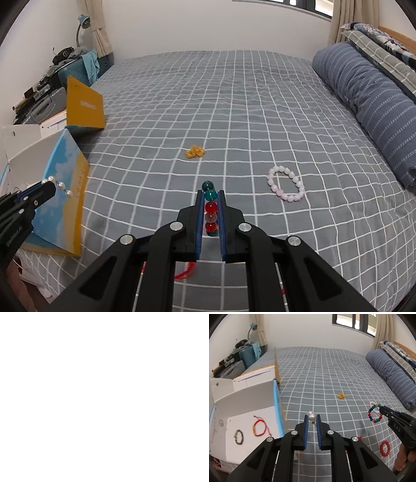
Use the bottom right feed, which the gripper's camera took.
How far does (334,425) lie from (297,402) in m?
0.17

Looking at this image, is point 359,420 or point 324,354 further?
point 324,354

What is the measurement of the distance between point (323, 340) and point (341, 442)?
1.19 m

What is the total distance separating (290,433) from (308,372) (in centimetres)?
51.0

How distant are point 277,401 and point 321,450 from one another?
0.18 meters

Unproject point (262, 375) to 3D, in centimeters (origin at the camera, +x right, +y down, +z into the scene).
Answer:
(-30.2, -14.2, 40.3)

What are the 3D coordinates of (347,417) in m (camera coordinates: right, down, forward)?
(0.137, 0.072, 0.276)

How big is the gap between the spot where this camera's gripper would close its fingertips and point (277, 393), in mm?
134

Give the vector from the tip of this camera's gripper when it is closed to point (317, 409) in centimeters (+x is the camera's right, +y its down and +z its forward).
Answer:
(2.1, 0.8, 17.2)

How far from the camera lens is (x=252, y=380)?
384 mm

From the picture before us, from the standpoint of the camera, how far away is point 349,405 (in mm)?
320

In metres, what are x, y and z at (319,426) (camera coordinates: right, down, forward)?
(0.009, 0.034, 0.091)

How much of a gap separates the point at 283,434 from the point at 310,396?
0.25 m

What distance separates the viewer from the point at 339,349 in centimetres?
92.2

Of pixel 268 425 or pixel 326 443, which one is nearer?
pixel 326 443

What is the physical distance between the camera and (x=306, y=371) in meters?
0.55

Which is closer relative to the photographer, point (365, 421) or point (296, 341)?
point (365, 421)

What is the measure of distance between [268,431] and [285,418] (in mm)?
82

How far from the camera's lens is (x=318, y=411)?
0.30 metres

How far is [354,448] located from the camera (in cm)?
5.1

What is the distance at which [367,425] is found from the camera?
0.814 feet

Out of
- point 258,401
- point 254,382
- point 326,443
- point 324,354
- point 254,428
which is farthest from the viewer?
point 324,354

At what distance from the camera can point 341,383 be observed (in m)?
0.45

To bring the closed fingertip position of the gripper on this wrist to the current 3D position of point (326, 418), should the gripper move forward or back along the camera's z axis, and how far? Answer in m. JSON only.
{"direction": "forward", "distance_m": 0.146}

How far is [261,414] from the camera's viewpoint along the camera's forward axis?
27.0 centimetres

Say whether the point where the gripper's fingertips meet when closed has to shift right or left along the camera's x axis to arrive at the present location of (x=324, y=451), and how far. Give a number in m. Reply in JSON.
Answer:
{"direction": "right", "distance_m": 0.036}

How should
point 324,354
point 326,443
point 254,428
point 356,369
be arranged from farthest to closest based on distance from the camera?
point 324,354
point 356,369
point 254,428
point 326,443
